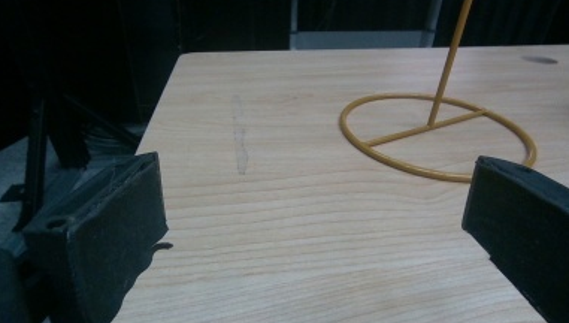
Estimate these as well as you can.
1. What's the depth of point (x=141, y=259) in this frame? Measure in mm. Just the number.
78
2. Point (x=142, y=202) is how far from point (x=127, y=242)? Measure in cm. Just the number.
1.1
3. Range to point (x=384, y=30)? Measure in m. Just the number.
1.758
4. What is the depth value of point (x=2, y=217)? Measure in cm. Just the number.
99.0
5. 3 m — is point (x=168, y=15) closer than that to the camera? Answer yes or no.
yes
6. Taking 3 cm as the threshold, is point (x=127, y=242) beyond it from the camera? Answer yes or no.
yes
